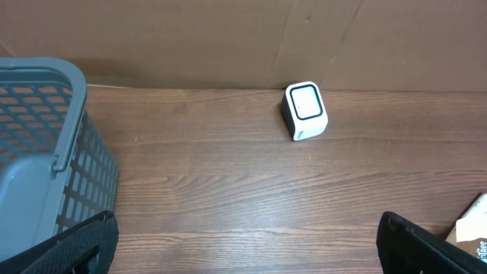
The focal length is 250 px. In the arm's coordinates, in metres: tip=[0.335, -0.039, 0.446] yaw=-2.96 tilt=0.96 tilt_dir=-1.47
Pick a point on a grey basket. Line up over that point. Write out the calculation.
Grey basket: at (59, 171)
Where the gripper would land: (219, 263)
Error right in the image: about -0.203 m
Error up in the image: about 0.089 m
Image right, in the arm's axes = (cos(yaw), sin(yaw)) = (cos(-2.96), sin(-2.96)) = (-0.984, -0.181)
Image up, in the arm's axes = (-sin(yaw), cos(yaw)) = (0.181, -0.984)
Move = error right * image right + error up * image up = -0.203 * (-0.984, -0.181) + 0.089 * (0.181, -0.984) = (0.216, -0.051) m
Goal = tip + move = (0.335, -0.039) + (0.216, -0.051) = (0.551, -0.090) m
Length of the move = sqrt(0.216^2 + (-0.051)^2) = 0.222 m
Lined up before the move (within 0.02 m)? 0.222 >= 0.02, so no
